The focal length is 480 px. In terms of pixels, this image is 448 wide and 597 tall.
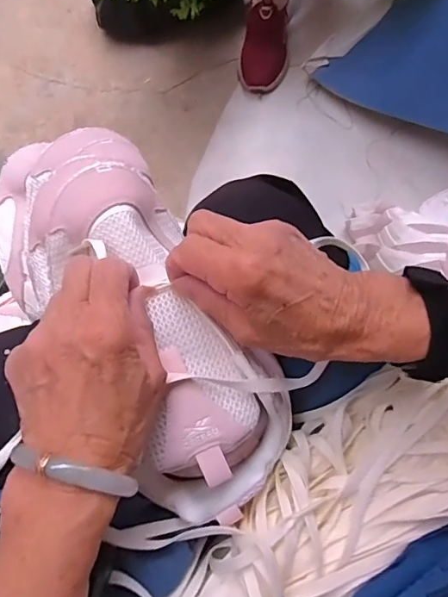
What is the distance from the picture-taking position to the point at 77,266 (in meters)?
0.270

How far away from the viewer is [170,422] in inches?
11.62

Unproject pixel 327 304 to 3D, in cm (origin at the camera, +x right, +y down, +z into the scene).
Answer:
(5.6, 0.2, 26.5)

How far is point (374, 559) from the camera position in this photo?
13.01 inches

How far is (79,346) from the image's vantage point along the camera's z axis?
0.243 meters

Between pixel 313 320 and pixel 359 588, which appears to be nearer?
pixel 313 320

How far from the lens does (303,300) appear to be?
0.856 ft

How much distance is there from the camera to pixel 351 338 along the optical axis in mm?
268

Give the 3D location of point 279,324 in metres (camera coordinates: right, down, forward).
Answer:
(0.030, 0.013, 0.263)

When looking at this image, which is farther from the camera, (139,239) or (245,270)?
(139,239)

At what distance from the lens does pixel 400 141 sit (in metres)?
0.890

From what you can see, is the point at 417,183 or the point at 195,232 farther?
the point at 417,183

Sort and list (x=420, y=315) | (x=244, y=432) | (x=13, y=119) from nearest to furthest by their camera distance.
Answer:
(x=420, y=315), (x=244, y=432), (x=13, y=119)

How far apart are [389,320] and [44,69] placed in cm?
88.2

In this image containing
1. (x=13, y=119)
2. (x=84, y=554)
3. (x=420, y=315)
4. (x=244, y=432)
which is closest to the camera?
(x=84, y=554)

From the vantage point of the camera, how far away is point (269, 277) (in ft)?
0.834

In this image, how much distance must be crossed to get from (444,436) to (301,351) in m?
0.135

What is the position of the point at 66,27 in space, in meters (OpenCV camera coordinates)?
(-0.318, -0.549, 0.904)

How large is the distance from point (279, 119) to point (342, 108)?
4.94 inches

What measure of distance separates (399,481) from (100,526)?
19.6cm

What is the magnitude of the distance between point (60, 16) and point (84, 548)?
3.283 feet

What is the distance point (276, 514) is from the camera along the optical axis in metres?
0.341

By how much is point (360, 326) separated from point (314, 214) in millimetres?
188
